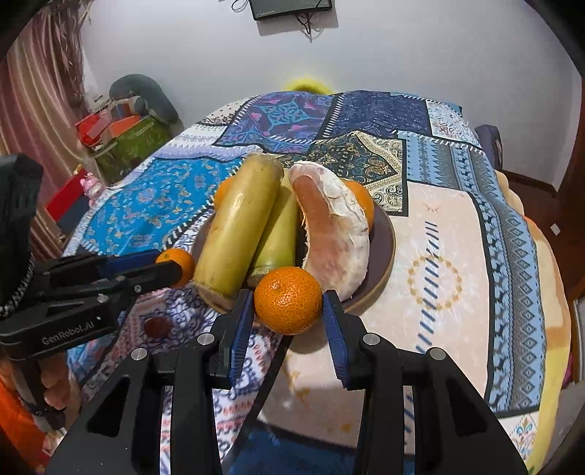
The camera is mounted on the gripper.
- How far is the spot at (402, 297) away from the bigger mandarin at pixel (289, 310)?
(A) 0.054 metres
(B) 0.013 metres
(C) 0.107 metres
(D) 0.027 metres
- (C)
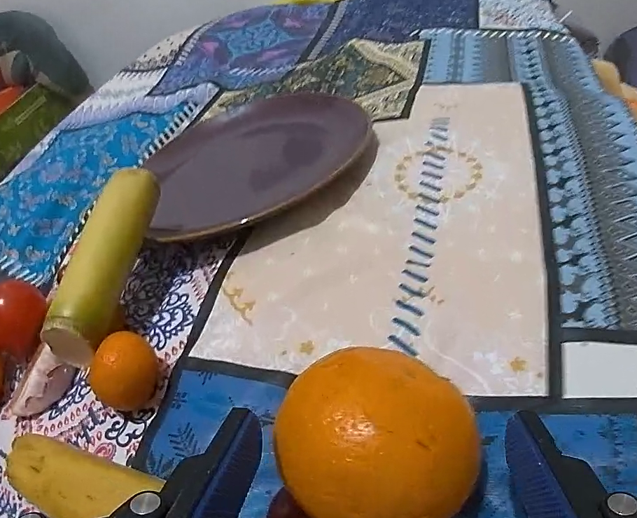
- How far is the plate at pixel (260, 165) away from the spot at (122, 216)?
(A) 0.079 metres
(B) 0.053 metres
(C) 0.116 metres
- (C)
